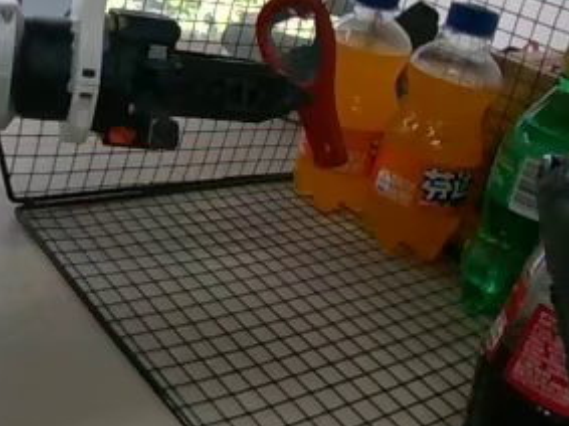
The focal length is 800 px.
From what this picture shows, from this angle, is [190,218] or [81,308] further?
[190,218]

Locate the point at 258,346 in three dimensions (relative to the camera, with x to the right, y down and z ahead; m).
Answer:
(-0.013, 0.064, 0.396)

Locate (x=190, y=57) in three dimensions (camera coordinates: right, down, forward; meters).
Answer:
(-0.043, -0.071, 0.355)

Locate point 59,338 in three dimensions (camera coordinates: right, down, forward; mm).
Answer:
(-101, 57, 357)

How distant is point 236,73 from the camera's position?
366 millimetres

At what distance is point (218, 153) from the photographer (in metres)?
0.583

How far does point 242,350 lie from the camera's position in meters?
0.389

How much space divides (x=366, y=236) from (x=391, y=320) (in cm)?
9.1

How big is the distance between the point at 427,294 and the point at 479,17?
6.43 inches

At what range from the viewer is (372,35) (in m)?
0.502

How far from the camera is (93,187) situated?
48.2 cm

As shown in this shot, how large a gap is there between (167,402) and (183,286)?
91mm

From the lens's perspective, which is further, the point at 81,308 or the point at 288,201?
the point at 288,201

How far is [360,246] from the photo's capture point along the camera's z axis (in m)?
0.515

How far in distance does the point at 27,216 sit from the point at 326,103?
6.99 inches

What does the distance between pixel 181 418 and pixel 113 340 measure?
54mm

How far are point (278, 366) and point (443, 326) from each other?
112 mm

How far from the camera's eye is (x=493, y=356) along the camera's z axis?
30.3 centimetres

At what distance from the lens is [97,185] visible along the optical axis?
19.04 inches

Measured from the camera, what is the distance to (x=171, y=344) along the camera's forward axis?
0.376 m

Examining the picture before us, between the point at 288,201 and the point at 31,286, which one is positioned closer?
the point at 31,286
